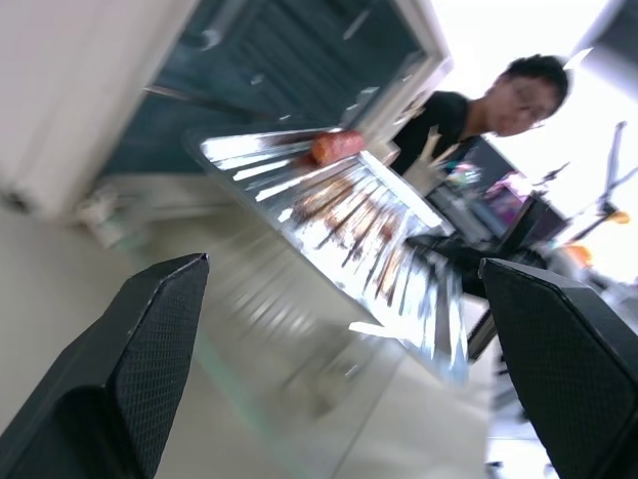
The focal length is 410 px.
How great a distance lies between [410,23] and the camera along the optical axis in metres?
0.41

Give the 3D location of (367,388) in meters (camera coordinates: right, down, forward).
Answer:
(0.033, 0.102, 0.276)

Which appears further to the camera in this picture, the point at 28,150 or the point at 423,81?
the point at 423,81

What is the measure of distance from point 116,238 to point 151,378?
0.15 metres

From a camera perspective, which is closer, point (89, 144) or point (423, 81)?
point (89, 144)

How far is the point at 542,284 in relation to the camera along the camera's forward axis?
3.04 inches

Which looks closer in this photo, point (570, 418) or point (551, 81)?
point (570, 418)

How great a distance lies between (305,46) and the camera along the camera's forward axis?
0.43m

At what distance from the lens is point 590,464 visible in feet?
0.21

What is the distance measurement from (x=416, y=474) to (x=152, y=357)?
9.69 inches

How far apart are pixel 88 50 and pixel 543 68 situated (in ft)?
3.52

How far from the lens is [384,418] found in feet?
0.88

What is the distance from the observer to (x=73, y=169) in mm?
166

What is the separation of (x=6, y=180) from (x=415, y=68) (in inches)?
15.81

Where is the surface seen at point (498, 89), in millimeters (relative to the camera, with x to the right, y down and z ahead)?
(434, -363, 977)

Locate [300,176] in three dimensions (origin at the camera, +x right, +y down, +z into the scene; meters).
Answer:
(-0.013, -0.043, 0.279)

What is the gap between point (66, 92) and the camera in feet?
0.51

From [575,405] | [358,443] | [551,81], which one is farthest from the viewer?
[551,81]

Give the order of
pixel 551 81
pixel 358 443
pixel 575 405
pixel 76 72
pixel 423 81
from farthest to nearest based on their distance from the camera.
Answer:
1. pixel 551 81
2. pixel 423 81
3. pixel 358 443
4. pixel 76 72
5. pixel 575 405

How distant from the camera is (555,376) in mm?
71

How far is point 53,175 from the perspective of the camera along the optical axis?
0.17 meters

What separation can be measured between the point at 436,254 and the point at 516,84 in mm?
858
